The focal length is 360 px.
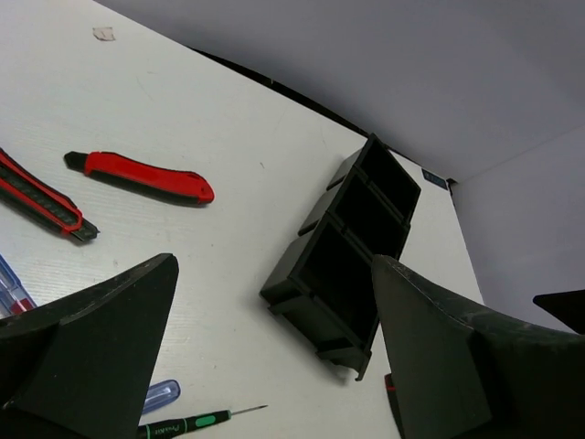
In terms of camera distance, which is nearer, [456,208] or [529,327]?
[529,327]

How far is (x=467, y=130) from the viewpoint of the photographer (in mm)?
792

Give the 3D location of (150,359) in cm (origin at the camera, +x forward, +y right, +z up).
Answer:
(12.3, -4.7, -4.7)

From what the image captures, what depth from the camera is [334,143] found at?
683 mm

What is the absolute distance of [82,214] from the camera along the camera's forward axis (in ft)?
1.134

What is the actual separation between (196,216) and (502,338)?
0.403m

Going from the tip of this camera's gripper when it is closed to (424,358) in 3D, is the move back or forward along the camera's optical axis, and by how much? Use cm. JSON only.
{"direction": "back", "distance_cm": 5.5}

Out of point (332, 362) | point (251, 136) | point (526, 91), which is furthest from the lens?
point (526, 91)

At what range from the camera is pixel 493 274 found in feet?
2.840

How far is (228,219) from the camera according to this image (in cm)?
46.6

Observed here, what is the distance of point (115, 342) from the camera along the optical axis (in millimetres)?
99

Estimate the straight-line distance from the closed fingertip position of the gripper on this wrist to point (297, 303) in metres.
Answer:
0.270

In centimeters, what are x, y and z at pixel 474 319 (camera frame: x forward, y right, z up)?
(8.0, 4.2, -2.2)

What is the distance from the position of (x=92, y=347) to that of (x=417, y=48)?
669 mm

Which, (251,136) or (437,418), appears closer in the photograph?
(437,418)

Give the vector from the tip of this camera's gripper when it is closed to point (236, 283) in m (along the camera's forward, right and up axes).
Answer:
(0.286, -0.055, -0.057)

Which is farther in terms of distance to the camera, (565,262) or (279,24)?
(565,262)

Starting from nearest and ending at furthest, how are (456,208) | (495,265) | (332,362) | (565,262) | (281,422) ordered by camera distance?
(281,422) < (332,362) < (565,262) < (495,265) < (456,208)

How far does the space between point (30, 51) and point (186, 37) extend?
0.775ft

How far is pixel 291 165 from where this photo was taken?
1.911ft

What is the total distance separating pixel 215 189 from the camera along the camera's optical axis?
470mm

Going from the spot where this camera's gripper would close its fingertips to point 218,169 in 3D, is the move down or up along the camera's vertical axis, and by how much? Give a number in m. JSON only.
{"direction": "up", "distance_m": 0.089}

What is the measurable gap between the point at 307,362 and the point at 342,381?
0.062m

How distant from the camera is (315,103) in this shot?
728 mm

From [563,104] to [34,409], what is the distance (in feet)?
3.094

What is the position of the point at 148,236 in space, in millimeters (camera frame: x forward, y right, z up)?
(391, -150, -15)

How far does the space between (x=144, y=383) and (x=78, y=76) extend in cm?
41.6
